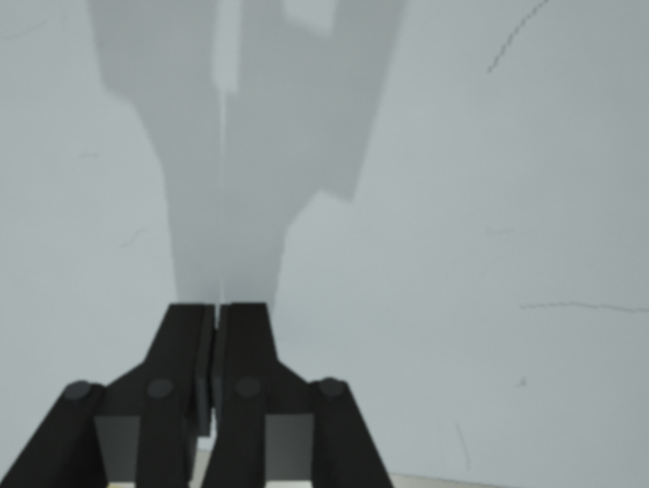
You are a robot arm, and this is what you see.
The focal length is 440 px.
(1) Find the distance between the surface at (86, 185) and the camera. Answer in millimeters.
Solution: The camera is 100 millimeters from the surface at (86, 185).
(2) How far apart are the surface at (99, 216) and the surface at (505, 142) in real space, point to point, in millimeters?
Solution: Just about 92 millimeters.
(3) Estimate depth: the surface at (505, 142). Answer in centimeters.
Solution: The depth is 8.9 centimeters.
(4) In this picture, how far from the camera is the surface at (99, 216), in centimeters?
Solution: Close to 10.4 centimeters.
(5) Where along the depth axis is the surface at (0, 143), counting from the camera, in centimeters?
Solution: 9.6 centimeters.
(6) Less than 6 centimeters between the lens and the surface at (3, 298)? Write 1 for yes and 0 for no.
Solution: 0
